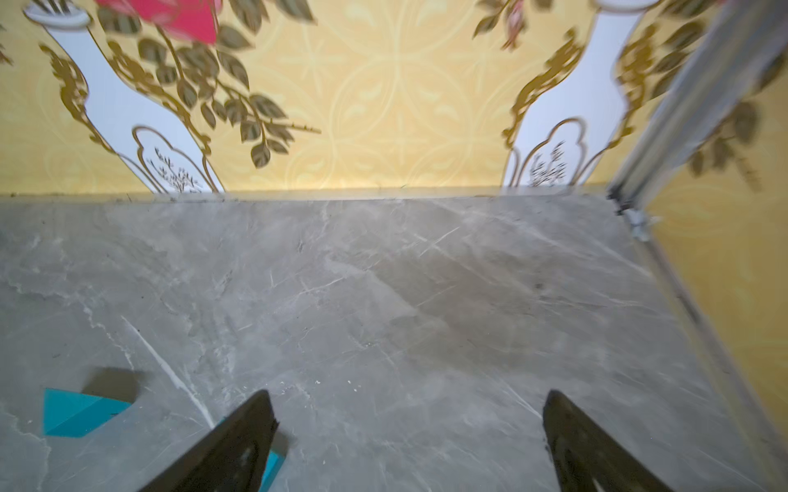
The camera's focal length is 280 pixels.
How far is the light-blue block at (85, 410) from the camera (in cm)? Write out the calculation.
Physical size: about 3.4 cm
Opposite edges: (81, 436), (88, 395)
Apparent size = sqrt((88 - 81)^2 + (436 - 395)^2) = 42 px
Depth = focal length * physical size / apparent size = 280 * 3.4 / 42 = 22.7 cm
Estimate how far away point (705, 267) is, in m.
0.31
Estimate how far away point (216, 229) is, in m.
0.38
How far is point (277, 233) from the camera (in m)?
0.37
